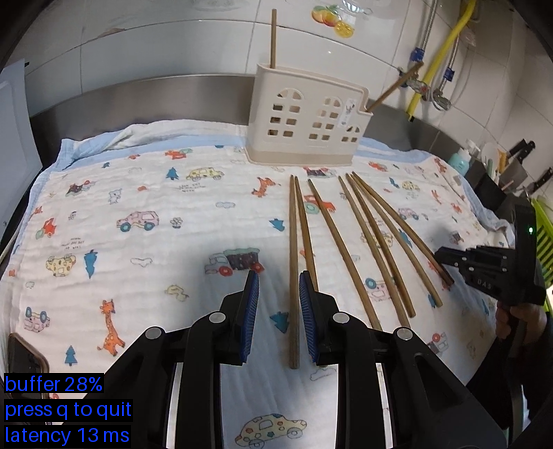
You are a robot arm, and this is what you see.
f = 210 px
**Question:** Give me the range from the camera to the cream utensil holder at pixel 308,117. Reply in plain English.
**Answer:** Roughly 26.7 cm from the viewpoint.

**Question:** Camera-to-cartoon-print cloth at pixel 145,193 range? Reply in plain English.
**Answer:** Around 22.3 cm.

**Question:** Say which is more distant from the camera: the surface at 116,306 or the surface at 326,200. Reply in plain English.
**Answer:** The surface at 326,200 is further.

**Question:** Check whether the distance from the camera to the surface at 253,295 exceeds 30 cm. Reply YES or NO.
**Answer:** NO

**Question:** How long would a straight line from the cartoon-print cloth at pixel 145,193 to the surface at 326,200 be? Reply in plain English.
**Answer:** ~23.3 cm

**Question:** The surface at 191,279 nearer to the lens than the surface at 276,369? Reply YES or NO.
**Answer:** NO

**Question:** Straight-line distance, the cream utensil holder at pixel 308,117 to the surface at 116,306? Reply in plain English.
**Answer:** Roughly 31.0 cm.

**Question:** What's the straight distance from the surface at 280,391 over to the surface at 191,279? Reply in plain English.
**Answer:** Somewhere around 11.6 cm.

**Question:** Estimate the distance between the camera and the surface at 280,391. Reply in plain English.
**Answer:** Approximately 11.9 cm.

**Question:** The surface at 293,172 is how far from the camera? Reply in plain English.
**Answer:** 31.0 cm, roughly.

